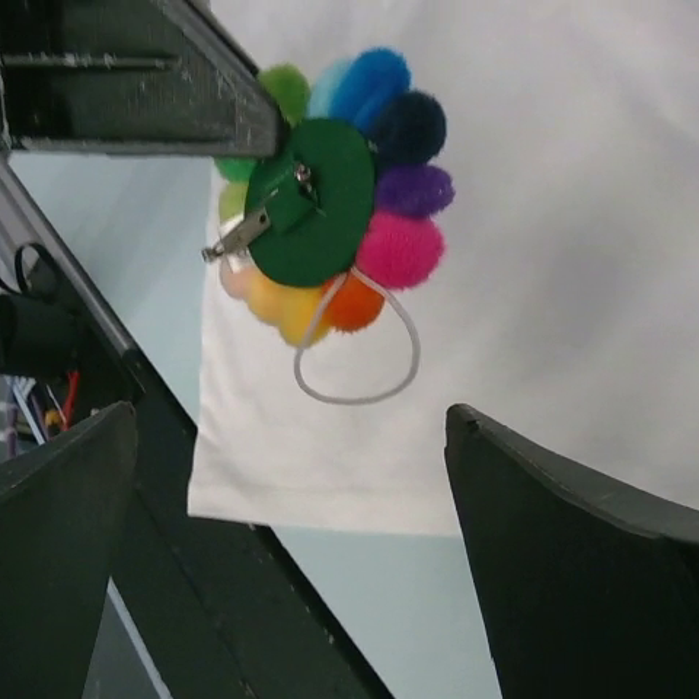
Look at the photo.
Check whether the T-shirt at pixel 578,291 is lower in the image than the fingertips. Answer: no
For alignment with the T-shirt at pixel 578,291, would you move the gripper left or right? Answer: right
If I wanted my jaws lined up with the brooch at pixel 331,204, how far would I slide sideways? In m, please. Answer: 0.010 m right
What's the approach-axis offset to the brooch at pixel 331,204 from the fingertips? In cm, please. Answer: about 3.1 cm
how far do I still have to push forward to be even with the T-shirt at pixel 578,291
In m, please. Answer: about 0.104 m
